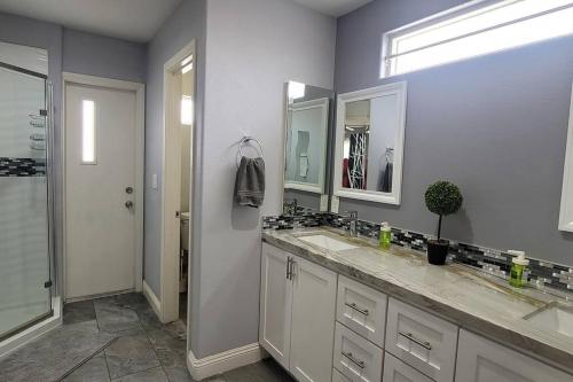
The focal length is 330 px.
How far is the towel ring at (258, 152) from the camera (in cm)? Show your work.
Opposite edges: (242, 136), (262, 163)
True size ≈ 22.1 cm
Size in the image = √((262 - 242)² + (163 - 136)²) = 34 px
Depth = focal length × true size / size in the image = 330 × 22.1 / 34 = 214.5 cm
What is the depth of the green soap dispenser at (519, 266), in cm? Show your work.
Opposite edges: (517, 250), (519, 287)
True size ≈ 15.7 cm
Size in the image = √((519 - 517)² + (287 - 250)²) = 37 px
Depth = focal length × true size / size in the image = 330 × 15.7 / 37 = 140.0 cm
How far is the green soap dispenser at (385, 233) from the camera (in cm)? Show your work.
Opposite edges: (385, 221), (384, 248)
True size ≈ 16.7 cm
Size in the image = √((385 - 384)² + (248 - 221)²) = 27 px
Depth = focal length × true size / size in the image = 330 × 16.7 / 27 = 204.1 cm
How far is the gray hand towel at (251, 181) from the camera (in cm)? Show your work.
Opposite edges: (252, 157), (247, 206)
True size ≈ 31.9 cm
Size in the image = √((252 - 247)² + (206 - 157)²) = 49 px
Depth = focal length × true size / size in the image = 330 × 31.9 / 49 = 214.8 cm
